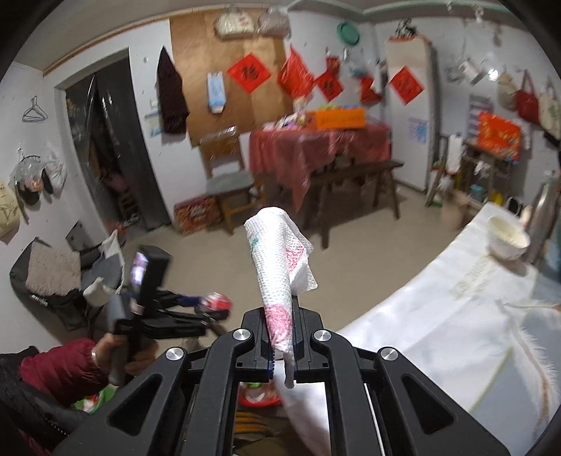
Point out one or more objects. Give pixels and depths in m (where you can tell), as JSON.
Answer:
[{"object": "white cloth", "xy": [438, 333], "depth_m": 0.223}, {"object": "white bowl", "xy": [507, 242]}, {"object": "dark red sleeve", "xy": [56, 368]}]

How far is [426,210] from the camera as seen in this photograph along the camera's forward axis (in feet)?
5.833

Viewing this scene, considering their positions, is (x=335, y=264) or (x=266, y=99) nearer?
(x=335, y=264)

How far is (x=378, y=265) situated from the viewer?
1317 millimetres

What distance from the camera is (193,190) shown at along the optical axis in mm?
1925

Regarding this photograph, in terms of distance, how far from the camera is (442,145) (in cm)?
176.3

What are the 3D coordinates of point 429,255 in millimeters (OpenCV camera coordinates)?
(1066, 119, 1306)

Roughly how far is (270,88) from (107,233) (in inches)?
89.32

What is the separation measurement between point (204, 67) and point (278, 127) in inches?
36.74

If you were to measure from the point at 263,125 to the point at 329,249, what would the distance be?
1.381 m

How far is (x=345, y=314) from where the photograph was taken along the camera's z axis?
3.484 ft

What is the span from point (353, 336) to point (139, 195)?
2.364 meters

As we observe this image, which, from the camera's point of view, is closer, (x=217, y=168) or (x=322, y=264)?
(x=322, y=264)

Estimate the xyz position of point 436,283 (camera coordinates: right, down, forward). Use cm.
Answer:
(26.4, 7.6, 29.6)

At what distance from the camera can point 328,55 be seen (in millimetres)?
1776

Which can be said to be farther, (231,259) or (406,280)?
(231,259)

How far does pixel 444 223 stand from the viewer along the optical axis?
1.540 m

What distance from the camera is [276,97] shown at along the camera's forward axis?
185.3 centimetres
